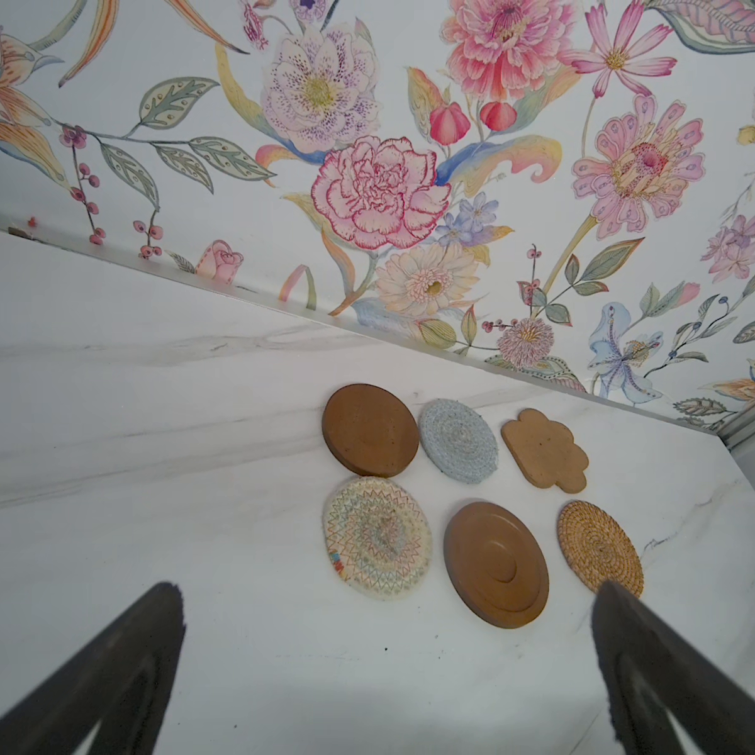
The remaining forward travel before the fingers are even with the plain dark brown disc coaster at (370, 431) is 31 cm.
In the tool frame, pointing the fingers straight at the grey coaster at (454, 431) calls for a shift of 8 cm right and 20 cm down.
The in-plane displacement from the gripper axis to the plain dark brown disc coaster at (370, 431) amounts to 2 cm left and 17 cm down.
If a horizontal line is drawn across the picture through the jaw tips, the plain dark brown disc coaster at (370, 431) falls above it.
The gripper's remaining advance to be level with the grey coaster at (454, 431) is 35 cm.
